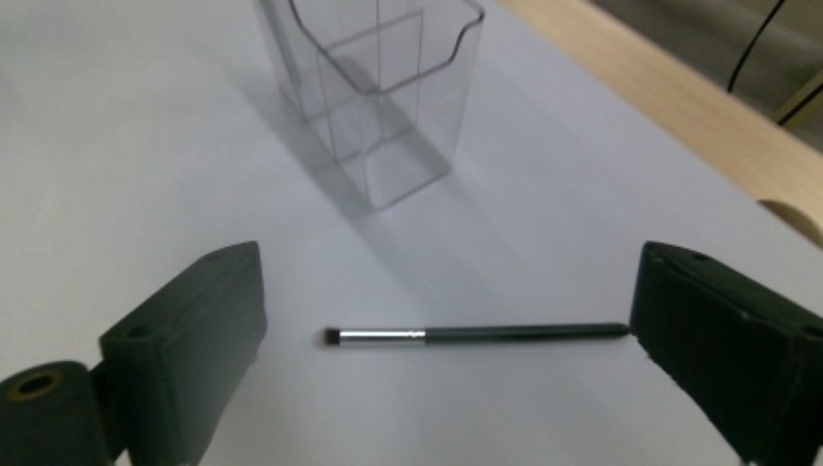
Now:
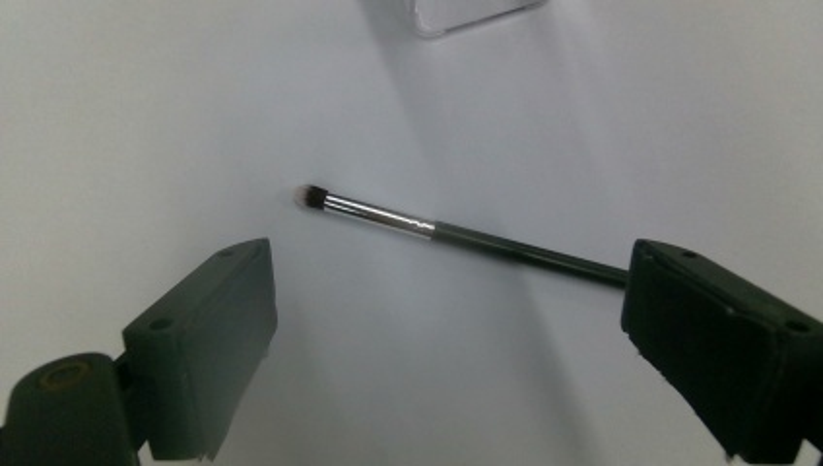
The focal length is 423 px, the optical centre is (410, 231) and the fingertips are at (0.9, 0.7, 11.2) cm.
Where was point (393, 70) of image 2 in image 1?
[363, 235]
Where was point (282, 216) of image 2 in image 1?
[307, 358]
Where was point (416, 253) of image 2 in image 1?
[415, 358]
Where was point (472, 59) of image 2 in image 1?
[415, 215]
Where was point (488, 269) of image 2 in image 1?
[477, 354]
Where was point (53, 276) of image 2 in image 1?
out of view
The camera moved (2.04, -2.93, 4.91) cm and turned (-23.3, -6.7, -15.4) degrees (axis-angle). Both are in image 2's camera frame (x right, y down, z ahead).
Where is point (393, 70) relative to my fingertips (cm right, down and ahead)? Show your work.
Match in image 1: (363, 235)
Lens distortion: small
Without the rotation = (363, 235) rotated by (23.3, 6.7, 15.4) degrees = (436, 49)
Shift in x = 436 - 393 = 43 px
Pixels from centre = 436 - 410 = 26 px
Depth = (focal length * move right - pixels from centre * move ahead) / shift = (423 * 2.04 - 26 * 4.91) / 43 = (862.92 - 127.66) / 43 = 735.26 / 43 = 17.1 cm
Right of the camera = (x - centre x) * depth / focal length = (393 - 410) * 17.1 / 423 = -0.7 cm
Down from the camera = (y - centre y) * depth / focal length = (70 - 231) * 17.1 / 423 = -6.5 cm
From the fingertips = (right, down, depth) - fingertips = (-0.7, -6.5, 17.1) - (0.9, 0.7, 11.2) = (-1.6, -7.2, 5.9) cm
Between the fingers? no
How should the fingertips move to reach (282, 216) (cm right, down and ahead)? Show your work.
Match in image 1: (307, 358)
Lens distortion: small
Without the rotation = (307, 358) rotated by (23.3, 6.7, 15.4) degrees = (354, 159)
Shift in x = 354 - 282 = 72 px
Pixels from centre = 354 - 410 = -56 px
Depth = (focal length * move right - pixels from centre * move ahead) / shift = (423 * 2.04 - (-56) * 4.91) / 72 = (862.92 - (-274.96)) / 72 = 1137.88 / 72 = 15.8 cm
Right of the camera = (x - centre x) * depth / focal length = (282 - 410) * 15.8 / 423 = -4.8 cm
Down from the camera = (y - centre y) * depth / focal length = (216 - 231) * 15.8 / 423 = -0.6 cm
From the fingertips = (right, down, depth) - fingertips = (-4.8, -0.6, 15.8) - (0.9, 0.7, 11.2) = (-5.7, -1.3, 4.6) cm
Between the fingers? no
